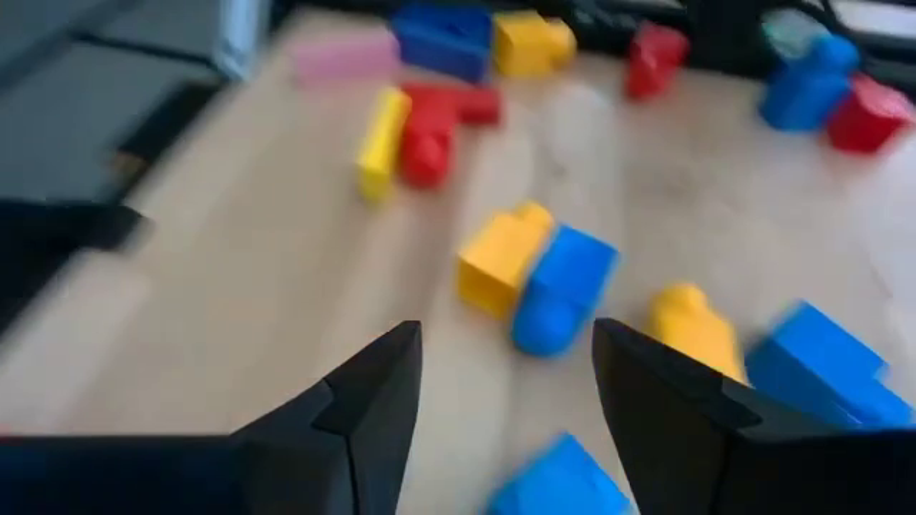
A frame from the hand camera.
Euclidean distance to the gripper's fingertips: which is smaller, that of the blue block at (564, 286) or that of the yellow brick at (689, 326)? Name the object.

The blue block.

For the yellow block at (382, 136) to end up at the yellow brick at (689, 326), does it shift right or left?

Right.

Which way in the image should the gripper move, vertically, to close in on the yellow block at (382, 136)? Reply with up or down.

Up.

